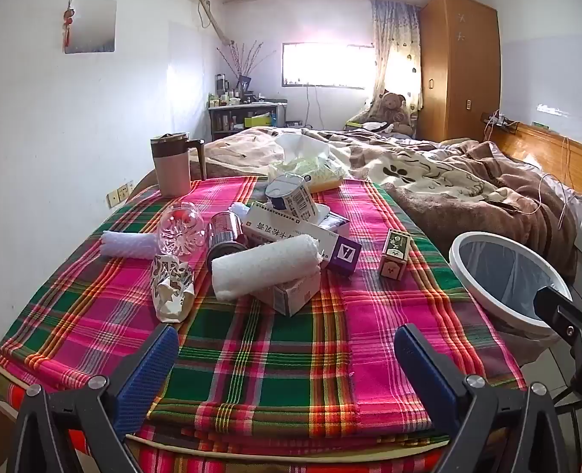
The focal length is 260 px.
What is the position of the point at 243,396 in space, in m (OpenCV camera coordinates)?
(-0.035, 0.116, 0.164)

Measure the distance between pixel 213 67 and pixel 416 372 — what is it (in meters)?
2.91

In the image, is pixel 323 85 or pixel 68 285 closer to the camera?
pixel 68 285

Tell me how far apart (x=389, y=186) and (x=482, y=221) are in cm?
31.4

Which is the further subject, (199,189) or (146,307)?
(199,189)

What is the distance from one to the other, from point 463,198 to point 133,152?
1.77 m

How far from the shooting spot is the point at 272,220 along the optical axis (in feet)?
0.96

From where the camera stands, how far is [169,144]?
1.576ft

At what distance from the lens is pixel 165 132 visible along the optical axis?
5.622ft

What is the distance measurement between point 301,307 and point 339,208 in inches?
9.77

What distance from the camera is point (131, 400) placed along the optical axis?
0.195ft

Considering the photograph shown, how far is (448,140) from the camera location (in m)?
1.81

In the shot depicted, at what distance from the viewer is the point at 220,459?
12.0 centimetres

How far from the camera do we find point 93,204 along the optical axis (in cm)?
114.2

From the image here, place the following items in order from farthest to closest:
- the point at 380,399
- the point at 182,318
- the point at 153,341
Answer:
the point at 182,318, the point at 380,399, the point at 153,341

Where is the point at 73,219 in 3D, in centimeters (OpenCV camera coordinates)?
(-110.7, -10.4, 100.5)

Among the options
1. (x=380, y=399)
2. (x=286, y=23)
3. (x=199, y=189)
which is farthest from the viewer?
(x=286, y=23)

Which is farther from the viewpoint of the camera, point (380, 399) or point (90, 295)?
point (90, 295)

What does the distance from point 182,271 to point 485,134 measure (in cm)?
224.1

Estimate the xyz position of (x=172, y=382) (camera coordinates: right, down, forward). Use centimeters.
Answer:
(-9.3, 11.3, 16.9)

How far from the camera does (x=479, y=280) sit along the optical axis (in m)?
0.41

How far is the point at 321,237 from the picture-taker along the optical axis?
29.0 cm

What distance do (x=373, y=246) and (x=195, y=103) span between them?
2311mm
